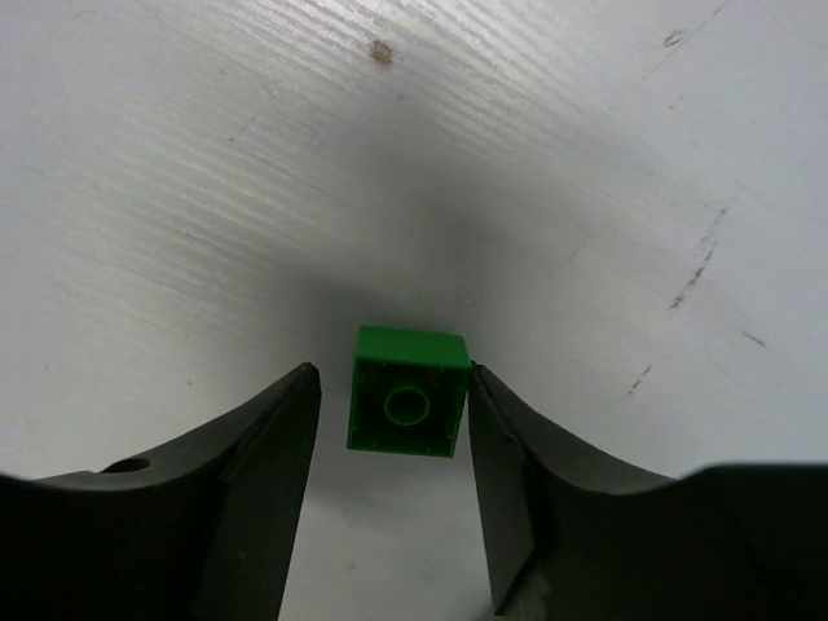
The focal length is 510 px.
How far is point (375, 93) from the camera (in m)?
0.129
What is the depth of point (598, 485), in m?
0.064
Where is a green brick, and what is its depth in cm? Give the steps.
Pixel: (409, 387)
Endpoints: (404, 453), (416, 332)
Apparent size = √((416 - 404)² + (453 - 332)²) = 122 px
Real size ≈ 3.5 cm
Depth = focal length × real size / apparent size = 510 × 3.5 / 122 = 14.6 cm
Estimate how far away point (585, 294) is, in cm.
15.5
